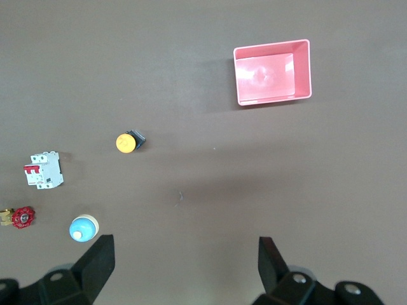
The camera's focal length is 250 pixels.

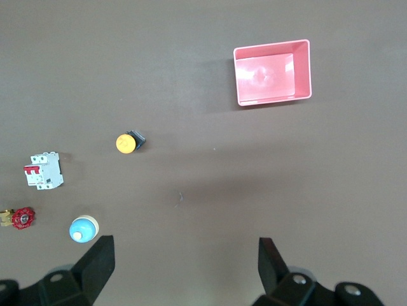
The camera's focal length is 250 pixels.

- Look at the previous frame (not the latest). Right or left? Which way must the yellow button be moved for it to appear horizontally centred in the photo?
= right
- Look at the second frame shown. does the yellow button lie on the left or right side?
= left
